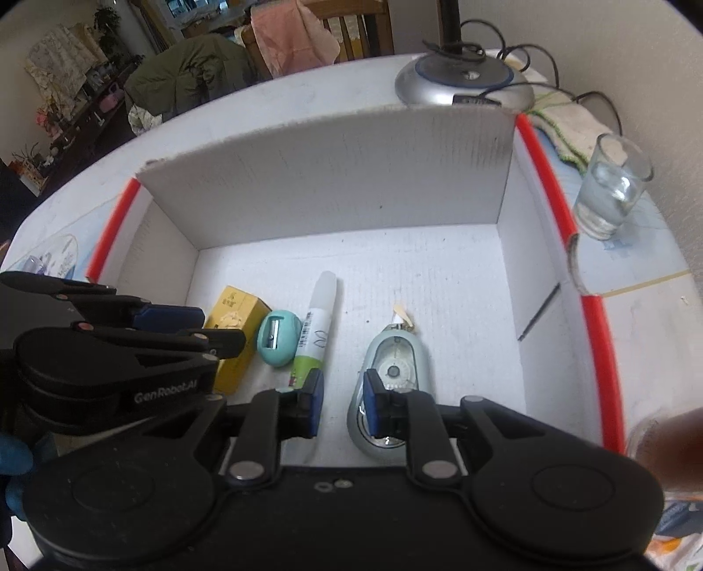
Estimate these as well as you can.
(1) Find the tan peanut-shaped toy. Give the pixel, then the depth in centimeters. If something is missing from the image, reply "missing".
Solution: missing
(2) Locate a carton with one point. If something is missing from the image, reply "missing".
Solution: (233, 316)
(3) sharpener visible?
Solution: yes
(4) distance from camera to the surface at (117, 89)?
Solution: 261.5 centimetres
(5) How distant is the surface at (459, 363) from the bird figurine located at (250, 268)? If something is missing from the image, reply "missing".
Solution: missing
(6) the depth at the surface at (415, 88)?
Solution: 32.9 centimetres
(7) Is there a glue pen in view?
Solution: yes
